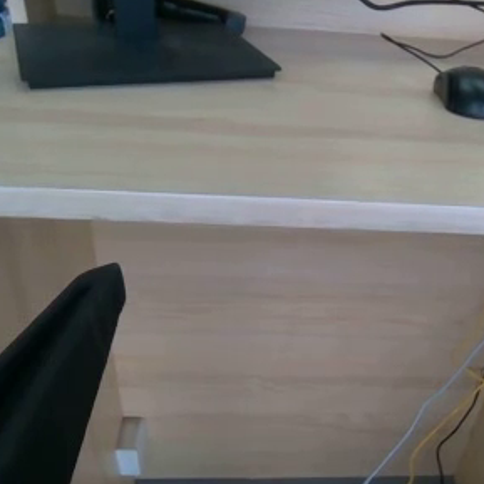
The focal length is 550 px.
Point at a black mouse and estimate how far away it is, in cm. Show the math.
Position in the image: (468, 86)
Endpoints: (468, 67), (468, 118)
Size in pixels = 118 - 67 = 51 px
Actual size: about 4.5 cm
Depth = focal length * actual size / size in pixels = 550 * 4.5 / 51 = 48.5 cm
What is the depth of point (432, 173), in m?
0.360
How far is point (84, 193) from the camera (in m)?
0.299
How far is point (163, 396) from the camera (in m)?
1.087
